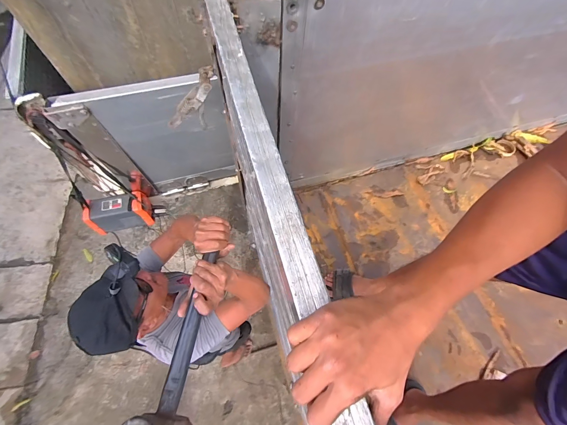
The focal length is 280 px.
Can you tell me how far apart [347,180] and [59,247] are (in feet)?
7.97

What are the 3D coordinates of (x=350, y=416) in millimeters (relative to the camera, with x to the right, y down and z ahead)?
(59, 180, 246)

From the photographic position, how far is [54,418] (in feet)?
5.80

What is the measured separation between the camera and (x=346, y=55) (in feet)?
2.32

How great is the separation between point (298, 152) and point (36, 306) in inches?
93.20

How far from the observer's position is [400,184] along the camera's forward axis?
1257 millimetres

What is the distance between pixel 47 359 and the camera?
194.8 cm

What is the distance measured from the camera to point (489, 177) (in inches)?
49.78

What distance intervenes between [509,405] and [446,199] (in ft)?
2.85

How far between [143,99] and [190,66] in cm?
22.1

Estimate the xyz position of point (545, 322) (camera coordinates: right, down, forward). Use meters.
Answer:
(0.929, 0.389, 0.987)

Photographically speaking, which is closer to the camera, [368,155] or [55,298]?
[368,155]

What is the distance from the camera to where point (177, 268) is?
7.070 feet

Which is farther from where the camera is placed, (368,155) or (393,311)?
(368,155)

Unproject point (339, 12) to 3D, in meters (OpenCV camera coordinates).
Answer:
(0.121, -0.433, 0.602)

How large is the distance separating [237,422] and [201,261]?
1634mm

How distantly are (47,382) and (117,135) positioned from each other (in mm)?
1998

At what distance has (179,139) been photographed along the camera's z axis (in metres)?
1.04

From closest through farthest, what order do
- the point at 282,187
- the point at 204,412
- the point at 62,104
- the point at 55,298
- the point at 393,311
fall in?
the point at 393,311 → the point at 282,187 → the point at 62,104 → the point at 204,412 → the point at 55,298

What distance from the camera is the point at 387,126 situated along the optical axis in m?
1.08

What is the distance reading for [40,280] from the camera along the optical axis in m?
2.17

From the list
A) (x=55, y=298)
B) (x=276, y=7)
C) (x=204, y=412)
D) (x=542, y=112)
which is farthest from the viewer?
(x=55, y=298)

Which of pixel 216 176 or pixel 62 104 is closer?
pixel 62 104
